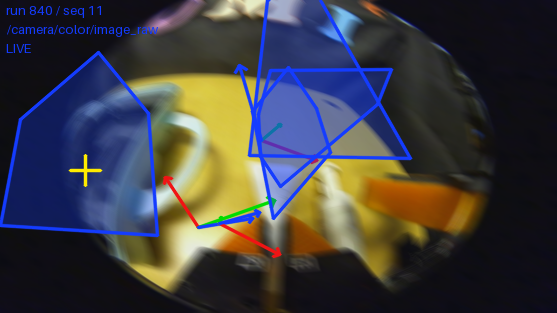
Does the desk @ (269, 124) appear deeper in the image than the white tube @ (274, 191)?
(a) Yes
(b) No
a
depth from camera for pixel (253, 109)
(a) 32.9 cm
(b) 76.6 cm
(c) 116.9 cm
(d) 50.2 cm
a
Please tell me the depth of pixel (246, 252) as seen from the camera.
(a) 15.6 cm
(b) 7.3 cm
b
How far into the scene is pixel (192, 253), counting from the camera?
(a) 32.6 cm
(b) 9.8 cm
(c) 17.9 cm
b
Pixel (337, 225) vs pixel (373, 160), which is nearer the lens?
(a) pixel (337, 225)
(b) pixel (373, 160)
a
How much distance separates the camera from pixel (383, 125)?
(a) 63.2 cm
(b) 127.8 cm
a
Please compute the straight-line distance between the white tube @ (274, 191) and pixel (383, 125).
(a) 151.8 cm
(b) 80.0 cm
b
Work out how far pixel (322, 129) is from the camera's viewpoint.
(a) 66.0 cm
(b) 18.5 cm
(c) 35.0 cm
c
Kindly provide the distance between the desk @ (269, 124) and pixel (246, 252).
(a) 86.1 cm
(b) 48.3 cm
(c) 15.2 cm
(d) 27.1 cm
d
